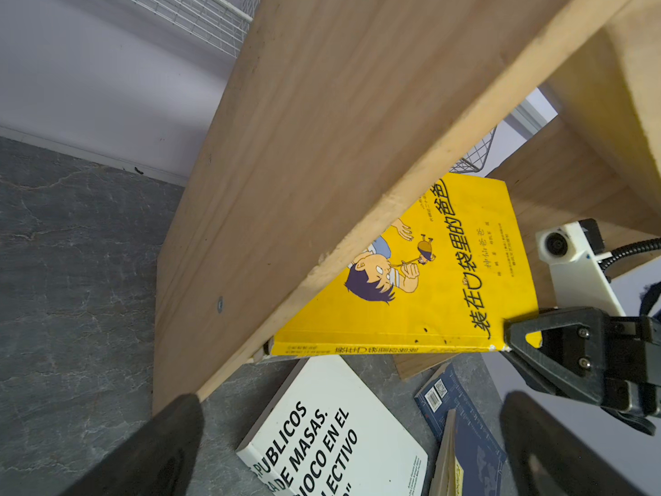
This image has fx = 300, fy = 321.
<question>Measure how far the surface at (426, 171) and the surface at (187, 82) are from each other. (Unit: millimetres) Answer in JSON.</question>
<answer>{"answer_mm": 440}</answer>
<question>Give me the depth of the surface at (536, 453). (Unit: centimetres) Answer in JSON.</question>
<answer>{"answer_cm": 8}</answer>
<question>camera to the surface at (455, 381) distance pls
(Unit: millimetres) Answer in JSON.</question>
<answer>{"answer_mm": 610}</answer>
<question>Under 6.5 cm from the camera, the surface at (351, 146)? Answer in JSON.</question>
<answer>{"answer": false}</answer>
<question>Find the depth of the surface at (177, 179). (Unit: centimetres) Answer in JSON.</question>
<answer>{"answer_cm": 51}</answer>
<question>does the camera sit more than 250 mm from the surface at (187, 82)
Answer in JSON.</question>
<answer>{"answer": true}</answer>
